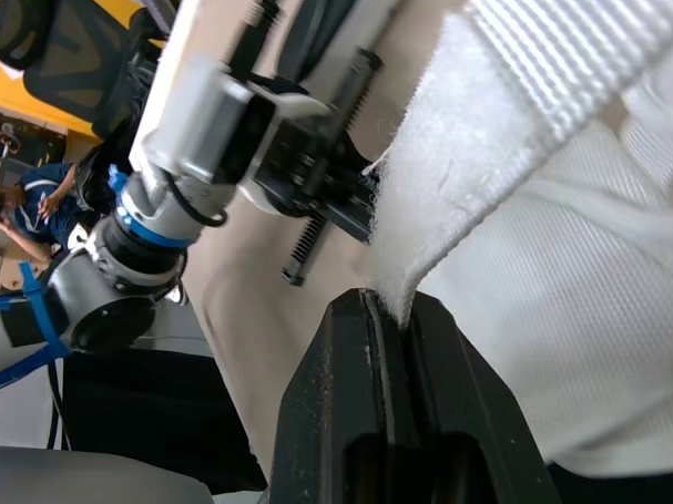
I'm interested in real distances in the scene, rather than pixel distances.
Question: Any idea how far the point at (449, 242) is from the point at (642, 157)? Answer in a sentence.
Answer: The vector from the point at (449, 242) to the point at (642, 157) has a length of 5.1 in.

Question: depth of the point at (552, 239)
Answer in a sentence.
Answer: The distance between the lens and the point at (552, 239) is 6.6 in.

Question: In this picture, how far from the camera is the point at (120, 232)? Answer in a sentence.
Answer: The range from the camera to the point at (120, 232) is 11.7 in.

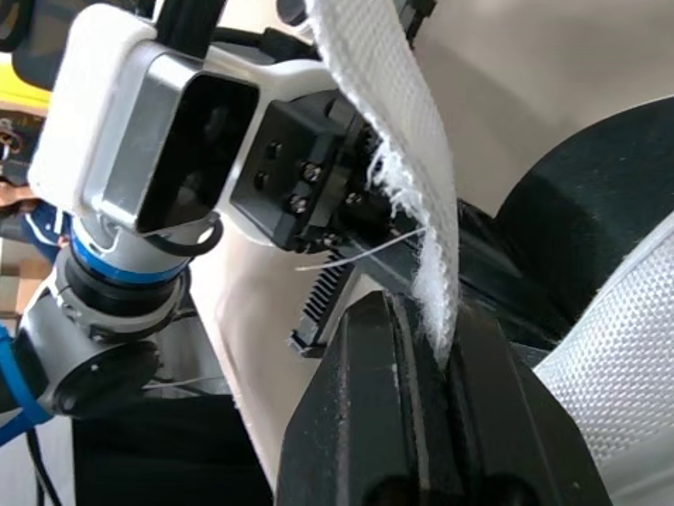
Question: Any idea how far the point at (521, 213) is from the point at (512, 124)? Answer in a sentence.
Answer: The vector from the point at (521, 213) to the point at (512, 124) has a length of 2.1 in.

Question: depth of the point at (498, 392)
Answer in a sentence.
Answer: The distance between the lens and the point at (498, 392) is 2.6 in.

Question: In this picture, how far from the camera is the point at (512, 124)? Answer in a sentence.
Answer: The range from the camera to the point at (512, 124) is 7.5 in.

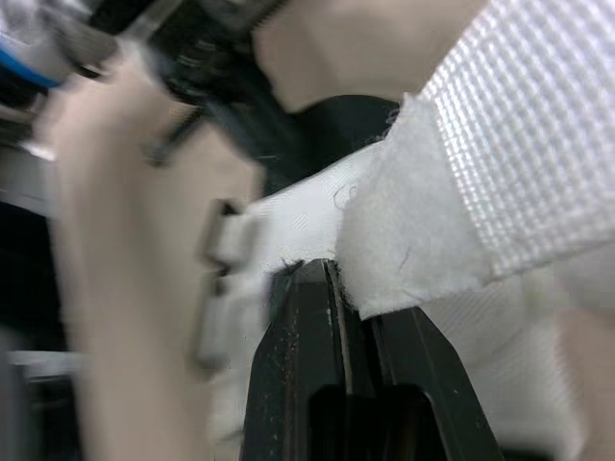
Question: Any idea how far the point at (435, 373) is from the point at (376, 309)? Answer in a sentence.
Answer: The vector from the point at (435, 373) to the point at (376, 309) has a length of 0.6 in.

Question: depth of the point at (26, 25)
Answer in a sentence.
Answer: The distance between the lens and the point at (26, 25) is 8.6 in.

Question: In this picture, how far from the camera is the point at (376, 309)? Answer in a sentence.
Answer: The range from the camera to the point at (376, 309) is 2.6 in.

